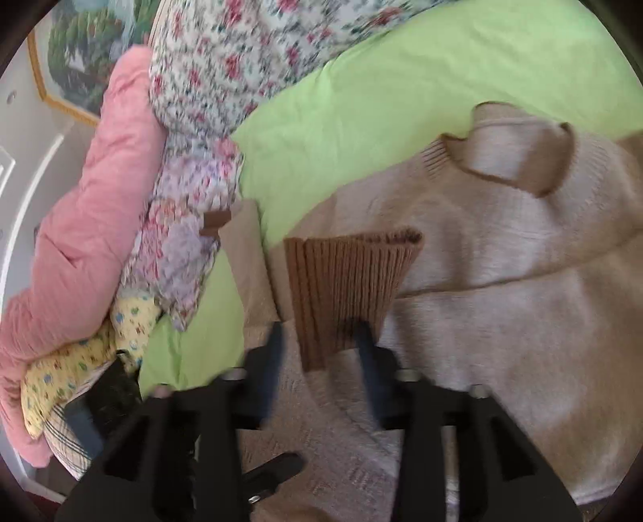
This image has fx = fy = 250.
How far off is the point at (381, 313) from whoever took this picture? 12.0 centimetres or so.
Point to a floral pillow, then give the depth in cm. (189, 225), 49.1 centimetres
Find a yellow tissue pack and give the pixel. The camera can't see the yellow tissue pack from here.
